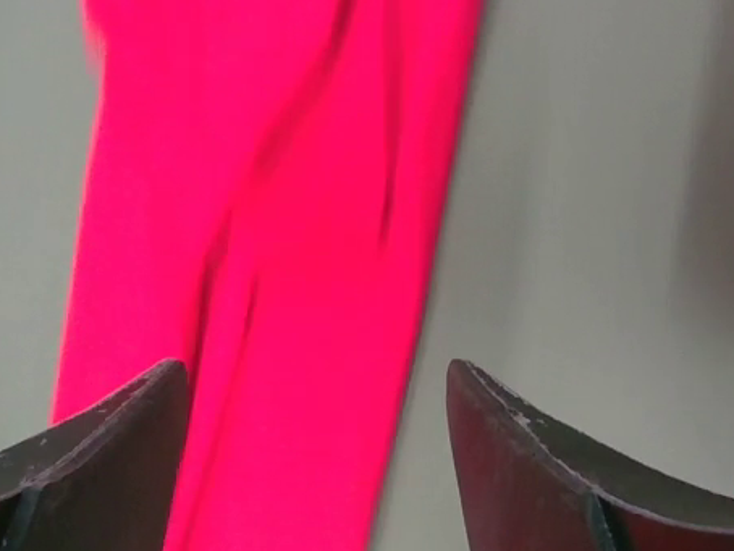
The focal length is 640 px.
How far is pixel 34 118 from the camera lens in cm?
35.6

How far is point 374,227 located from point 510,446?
0.610ft

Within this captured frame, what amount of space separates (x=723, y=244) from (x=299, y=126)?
0.584 feet

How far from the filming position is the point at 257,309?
29.6cm

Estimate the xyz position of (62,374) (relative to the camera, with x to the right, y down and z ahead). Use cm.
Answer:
(-17.4, 5.6, 35.1)

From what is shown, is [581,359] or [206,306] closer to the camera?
[581,359]

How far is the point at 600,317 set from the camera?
26.4cm

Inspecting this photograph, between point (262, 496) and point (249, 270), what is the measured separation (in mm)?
107

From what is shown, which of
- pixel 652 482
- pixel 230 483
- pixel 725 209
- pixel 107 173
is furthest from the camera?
pixel 107 173

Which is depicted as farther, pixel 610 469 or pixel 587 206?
pixel 587 206

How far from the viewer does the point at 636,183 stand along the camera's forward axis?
0.846 feet

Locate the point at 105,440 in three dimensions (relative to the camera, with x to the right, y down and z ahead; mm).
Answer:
(-39, 24, 91)

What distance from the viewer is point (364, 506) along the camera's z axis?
11.32 inches

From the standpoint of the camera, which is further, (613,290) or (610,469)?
(613,290)

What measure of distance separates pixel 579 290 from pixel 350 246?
0.323 feet

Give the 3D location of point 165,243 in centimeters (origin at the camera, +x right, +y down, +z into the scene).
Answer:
(-10.2, -1.6, 31.7)

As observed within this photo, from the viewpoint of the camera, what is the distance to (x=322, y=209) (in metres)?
0.283

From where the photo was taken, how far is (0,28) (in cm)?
36.1

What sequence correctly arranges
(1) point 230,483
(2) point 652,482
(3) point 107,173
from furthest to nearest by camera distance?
(3) point 107,173, (1) point 230,483, (2) point 652,482

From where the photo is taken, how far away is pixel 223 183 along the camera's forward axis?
298mm

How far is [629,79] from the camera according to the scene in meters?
0.256

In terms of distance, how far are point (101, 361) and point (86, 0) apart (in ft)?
0.640

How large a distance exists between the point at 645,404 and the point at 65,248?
30.7 cm
